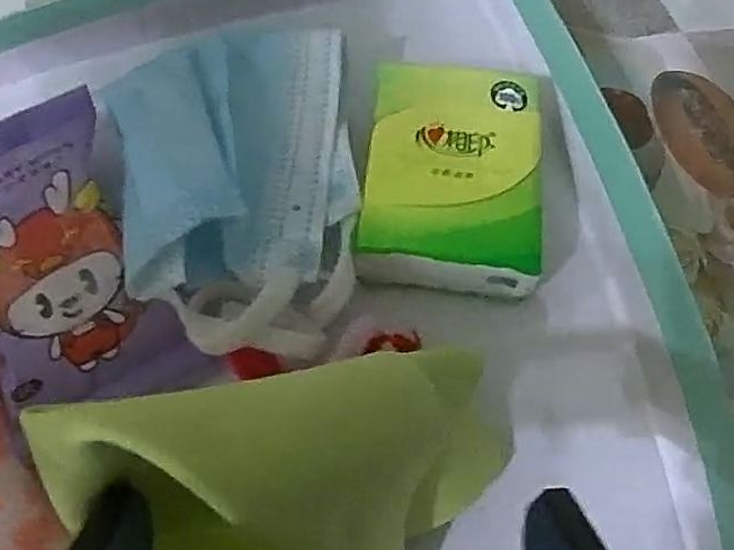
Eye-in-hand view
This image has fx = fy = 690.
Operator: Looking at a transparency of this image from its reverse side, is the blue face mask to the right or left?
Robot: Right
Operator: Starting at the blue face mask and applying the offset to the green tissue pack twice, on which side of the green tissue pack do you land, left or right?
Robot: Right
